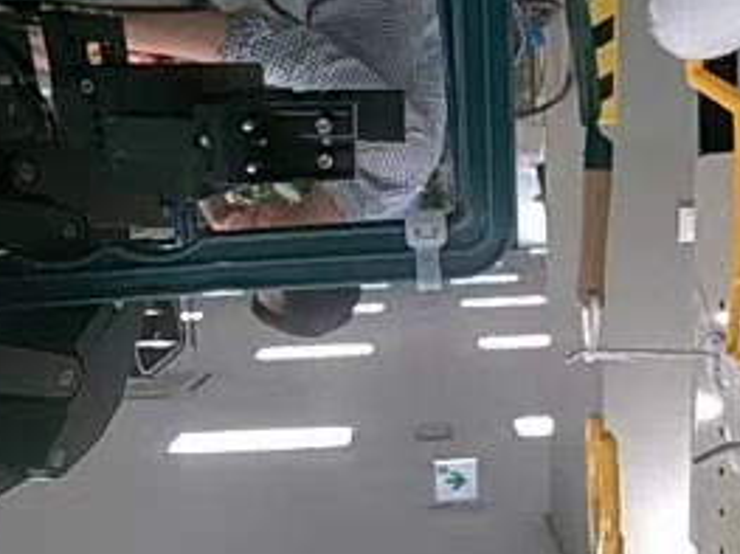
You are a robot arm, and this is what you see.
Question: The surface at x=215, y=352 or the surface at x=63, y=530, which one's closer? Tell me briefly.
Answer: The surface at x=63, y=530 is nearer the lens.

Question: From the surface at x=63, y=530, how far is the surface at x=319, y=355? Tell me briefly.
Answer: About 1.69 m.

Question: Pick the nearer of the surface at x=468, y=456 and the surface at x=319, y=355. Tell me briefly.
Answer: That's the surface at x=468, y=456.

